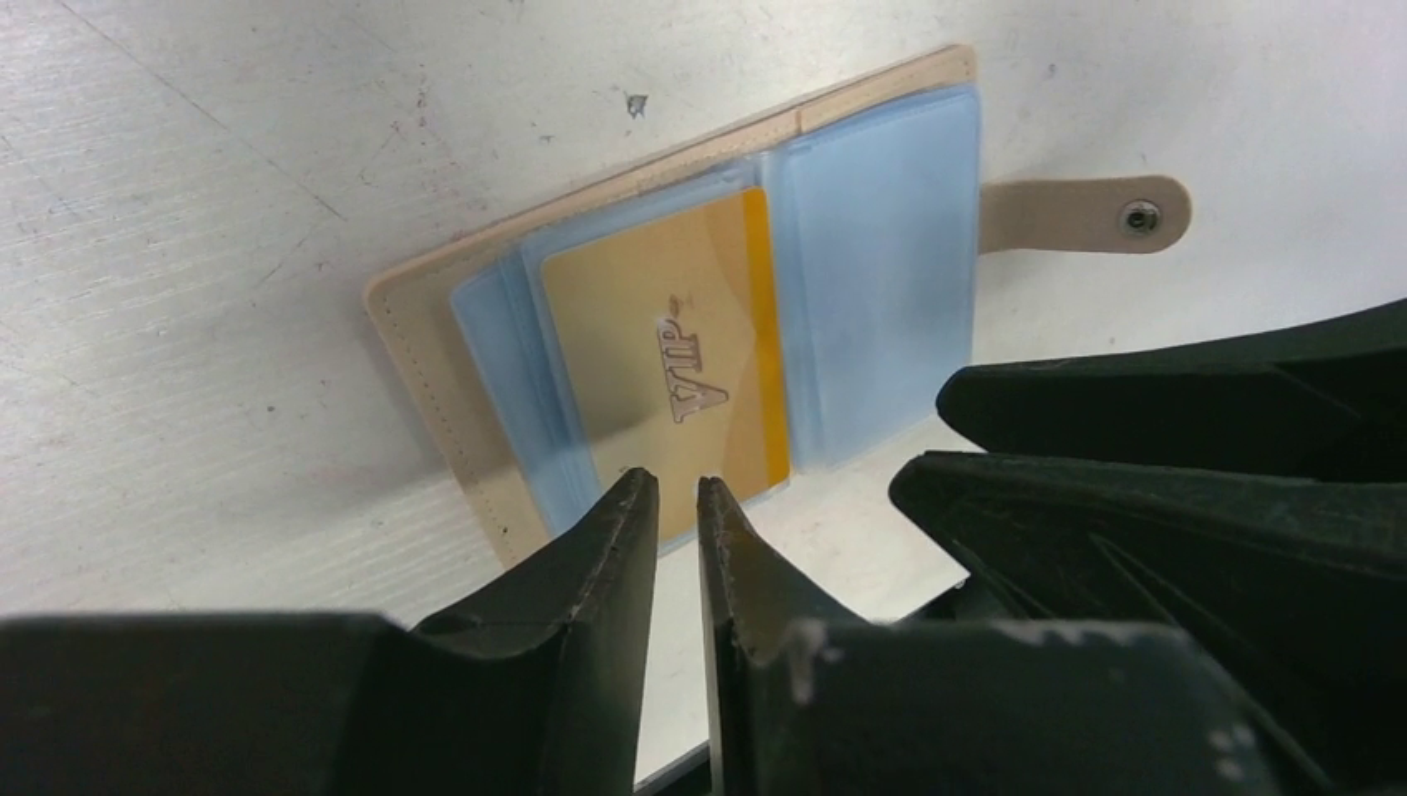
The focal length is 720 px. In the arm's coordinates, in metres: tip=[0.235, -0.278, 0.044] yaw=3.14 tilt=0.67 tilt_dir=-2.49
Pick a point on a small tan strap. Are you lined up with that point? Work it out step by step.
Small tan strap: pixel (1125, 216)
Where the gripper would land if lowered vertically: (616, 430)
Error right in the image ≈ 0.142 m
Error up in the image ≈ 0.039 m
Image right, in the arm's axes = (cos(yaw), sin(yaw)) = (cos(3.14), sin(3.14)) = (-1.000, 0.002)
Image up, in the arm's axes = (-sin(yaw), cos(yaw)) = (-0.002, -1.000)
Move = error right × image right + error up × image up = 0.142 × (-1.000, 0.002) + 0.039 × (-0.002, -1.000) = (-0.142, -0.039) m
Goal = tip + move = (0.235, -0.278) + (-0.142, -0.039) = (0.093, -0.317) m
Distance to move = √((-0.142)² + (-0.039)²) = 0.147 m
Lined up (within 0.02 m)? 0.147 ≥ 0.02, so no
